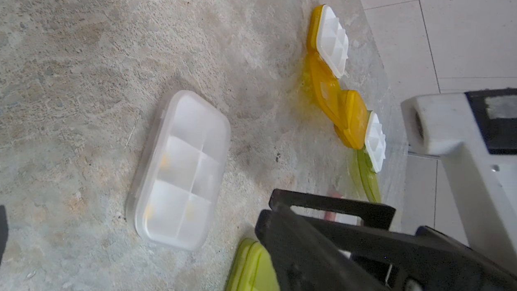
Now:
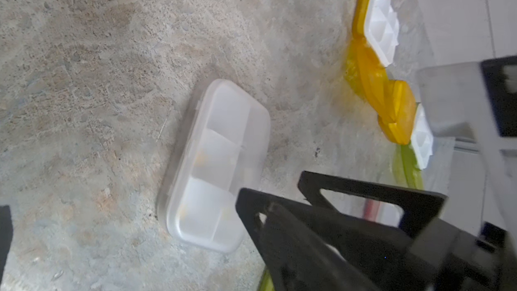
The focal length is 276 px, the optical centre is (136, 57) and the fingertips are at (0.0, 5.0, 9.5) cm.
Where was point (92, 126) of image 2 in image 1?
[63, 134]
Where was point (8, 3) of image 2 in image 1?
out of view
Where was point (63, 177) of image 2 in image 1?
[36, 181]
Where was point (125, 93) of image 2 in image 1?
[95, 104]
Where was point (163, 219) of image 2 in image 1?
[132, 220]
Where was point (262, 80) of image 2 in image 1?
[224, 91]
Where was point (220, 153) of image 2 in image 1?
[184, 158]
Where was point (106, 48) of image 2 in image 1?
[77, 63]
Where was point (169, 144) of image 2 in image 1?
[137, 150]
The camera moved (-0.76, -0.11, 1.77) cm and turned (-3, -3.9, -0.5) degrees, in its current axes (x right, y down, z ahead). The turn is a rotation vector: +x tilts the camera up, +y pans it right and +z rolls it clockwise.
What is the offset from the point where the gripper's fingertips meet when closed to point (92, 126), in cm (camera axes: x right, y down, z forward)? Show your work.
Match in image 1: (63, 134)
Lens distortion: small
With the camera's turn undone = (63, 134) rotated by (3, 3.9, 0.5) degrees = (83, 117)
Shift in x = 83 - 92 = -9 px, too small to triangulate
Depth by eye ≈ 14.1 cm
Right of the camera ≈ -2.3 cm
Down from the camera ≈ 3.3 cm
Offset = (right, down, depth) - fingertips = (-2.3, 3.3, 14.1) - (0.0, 5.0, 9.5) = (-2.3, -1.7, 4.6) cm
If I closed now, would that point be between the fingertips? no
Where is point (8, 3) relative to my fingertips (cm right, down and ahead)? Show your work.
Match in image 1: out of view, so can't triangulate
Depth by eye ≈ 12.1 cm
Right of the camera = (x - centre x) × depth / focal length = (8 - 136) × 12.1 / 276 = -5.6 cm
Down from the camera = (y - centre y) × depth / focal length = (3 - 57) × 12.1 / 276 = -2.4 cm
Offset = (right, down, depth) - fingertips = (-5.6, -2.4, 12.1) - (0.0, 5.0, 9.5) = (-5.6, -7.4, 2.6) cm
If I closed now, would that point be between the fingertips? no
